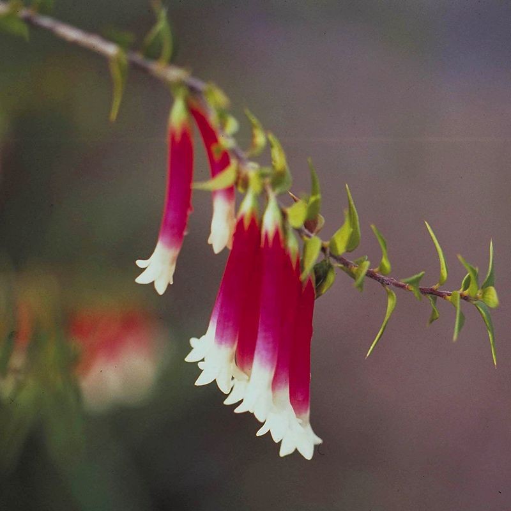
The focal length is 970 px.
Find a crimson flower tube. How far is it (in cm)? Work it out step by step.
Location: (267, 317)
Opposite edges: (257, 418), (274, 198)
Apparent size = √((274 − 257)² + (418 − 198)²) = 221 px
Real size ≈ 2.3 cm
Distance from the camera = focal length × real size ÷ apparent size = 970 × 2.3 ÷ 221 = 10.1 cm
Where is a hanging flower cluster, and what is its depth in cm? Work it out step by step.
Location: (271, 271)
Opposite edges: (177, 97), (320, 442)
Apparent size = √((320 − 177)² + (442 − 97)²) = 373 px
Real size ≈ 4.0 cm
Distance from the camera = focal length × real size ÷ apparent size = 970 × 4.0 ÷ 373 = 10.4 cm
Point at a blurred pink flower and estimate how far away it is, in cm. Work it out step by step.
Location: (115, 356)
Opposite edges: (108, 311), (120, 403)
Apparent size = √((120 − 108)² + (403 − 311)²) = 93 px
Real size ≈ 1.9 cm
Distance from the camera = focal length × real size ÷ apparent size = 970 × 1.9 ÷ 93 = 19.8 cm
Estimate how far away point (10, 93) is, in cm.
20.6
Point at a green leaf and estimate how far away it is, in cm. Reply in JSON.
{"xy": [386, 319], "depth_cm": 10.8}
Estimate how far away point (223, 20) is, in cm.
23.4
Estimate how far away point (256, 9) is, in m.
0.233
